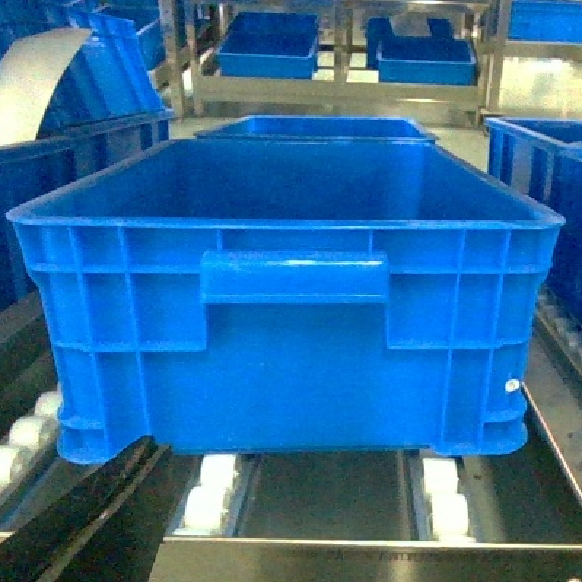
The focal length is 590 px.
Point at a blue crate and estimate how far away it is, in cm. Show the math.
Position in the image: (401, 264)
Opposite edges: (44, 302), (536, 292)
Size in the image = sqrt((536 - 44)^2 + (302 - 292)^2) = 492 px
Actual size: about 28.8 cm
Depth = focal length * actual size / size in the image = 590 * 28.8 / 492 = 34.5 cm
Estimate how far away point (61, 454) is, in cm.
37.0
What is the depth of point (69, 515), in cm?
7.6
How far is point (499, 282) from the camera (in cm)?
34.5
